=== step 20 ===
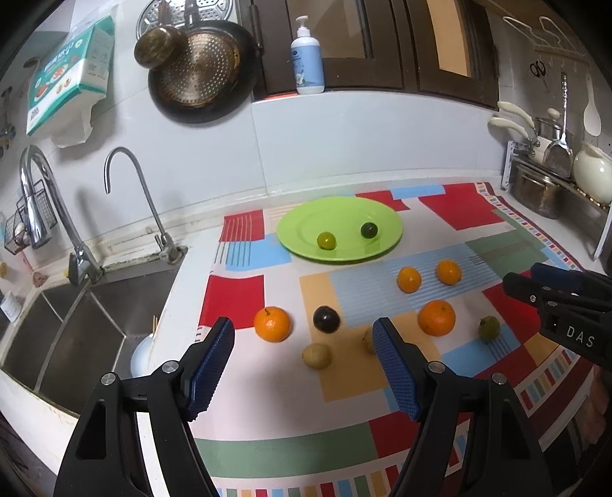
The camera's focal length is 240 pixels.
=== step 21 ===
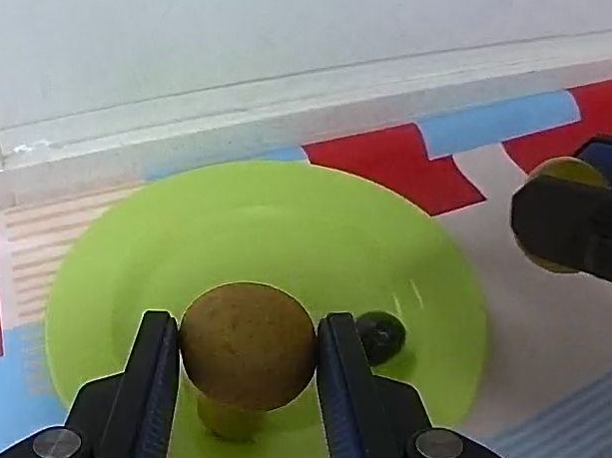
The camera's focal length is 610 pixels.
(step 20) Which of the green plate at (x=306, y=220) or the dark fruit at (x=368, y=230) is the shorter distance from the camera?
For the green plate at (x=306, y=220) versus the dark fruit at (x=368, y=230), closer to the camera is the dark fruit.
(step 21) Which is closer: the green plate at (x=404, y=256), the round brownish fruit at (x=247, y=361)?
The nearer to the camera, of the green plate at (x=404, y=256) and the round brownish fruit at (x=247, y=361), is the round brownish fruit.
